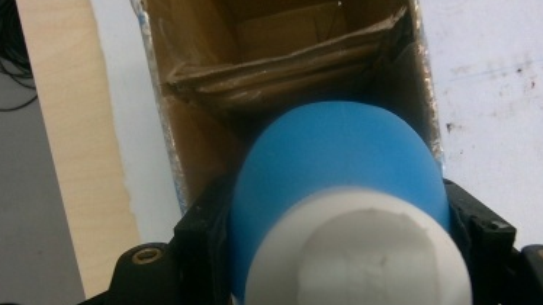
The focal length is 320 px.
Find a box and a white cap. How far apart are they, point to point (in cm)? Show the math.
Box: pixel (219, 89), depth ≈ 16.0 cm
White cap: pixel (357, 282), depth ≈ 5.4 cm
Gap in the image plane ≈ 7.9 cm
Depth gap = 16.0 - 5.4 = 10.6 cm
Total distance = √(gap in the image plane² + depth gap²) = √(7.9² + 10.6²) = 13.2 cm
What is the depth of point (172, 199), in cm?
30.4
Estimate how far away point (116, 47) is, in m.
0.303
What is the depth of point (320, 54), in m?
0.142
